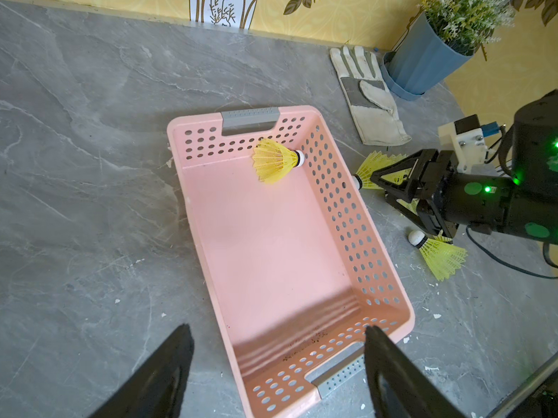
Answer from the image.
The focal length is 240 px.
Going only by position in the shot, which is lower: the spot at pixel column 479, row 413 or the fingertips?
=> The spot at pixel column 479, row 413 is lower in the shot.
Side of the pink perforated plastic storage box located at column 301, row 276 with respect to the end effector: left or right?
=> Hmm, right.
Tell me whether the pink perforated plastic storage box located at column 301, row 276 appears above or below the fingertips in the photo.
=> The pink perforated plastic storage box located at column 301, row 276 appears above the fingertips in the photo.
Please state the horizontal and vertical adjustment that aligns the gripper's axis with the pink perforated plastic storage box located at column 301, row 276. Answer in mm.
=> It's 39 millimeters to the right and 146 millimeters down in the gripper's frame.
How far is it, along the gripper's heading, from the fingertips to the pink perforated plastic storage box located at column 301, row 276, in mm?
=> Approx. 191 millimeters.
